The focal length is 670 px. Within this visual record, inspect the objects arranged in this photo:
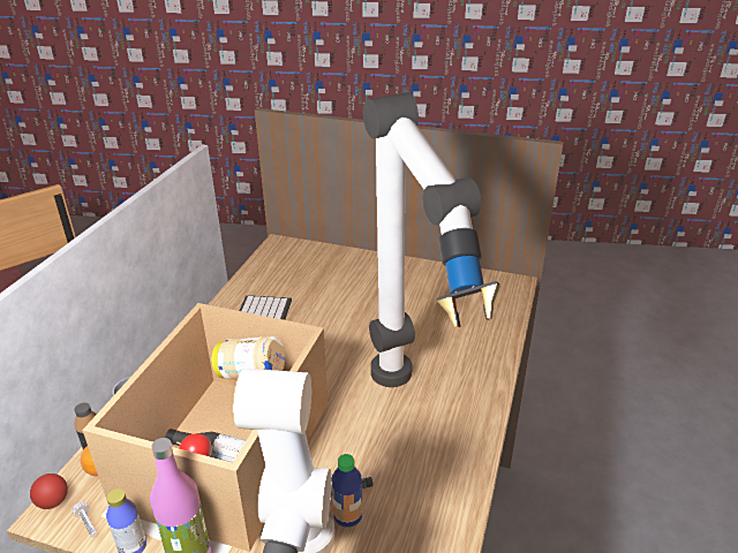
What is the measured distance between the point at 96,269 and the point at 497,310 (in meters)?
1.055

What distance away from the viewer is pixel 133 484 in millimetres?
1227

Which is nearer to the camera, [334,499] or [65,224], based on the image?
[334,499]

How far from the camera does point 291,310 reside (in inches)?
72.55

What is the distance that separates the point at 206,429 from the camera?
147.5cm

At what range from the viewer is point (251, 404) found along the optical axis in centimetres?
88.6

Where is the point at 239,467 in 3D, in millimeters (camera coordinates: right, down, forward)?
(-215, 317, 1115)

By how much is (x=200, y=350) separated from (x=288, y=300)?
393 millimetres

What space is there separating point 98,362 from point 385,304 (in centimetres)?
81.7

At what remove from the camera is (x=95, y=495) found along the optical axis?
133.2cm

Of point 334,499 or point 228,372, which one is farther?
point 228,372

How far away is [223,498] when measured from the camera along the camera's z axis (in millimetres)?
1159

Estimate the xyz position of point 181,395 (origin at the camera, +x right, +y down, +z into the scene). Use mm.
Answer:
(-410, 261, 1469)

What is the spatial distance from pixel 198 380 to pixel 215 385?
6.5 cm

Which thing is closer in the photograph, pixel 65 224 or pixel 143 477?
pixel 143 477

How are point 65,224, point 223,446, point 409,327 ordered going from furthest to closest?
point 65,224 → point 409,327 → point 223,446

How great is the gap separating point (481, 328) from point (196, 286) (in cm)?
96.1

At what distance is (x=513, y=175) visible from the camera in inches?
71.82

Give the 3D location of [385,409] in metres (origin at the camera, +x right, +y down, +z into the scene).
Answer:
(0.038, 0.303, 1.525)

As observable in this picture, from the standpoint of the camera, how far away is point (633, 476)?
239.5 cm

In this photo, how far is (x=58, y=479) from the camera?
50.94 inches

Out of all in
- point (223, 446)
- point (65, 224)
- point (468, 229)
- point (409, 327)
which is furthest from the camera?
point (65, 224)

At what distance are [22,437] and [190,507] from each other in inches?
26.59
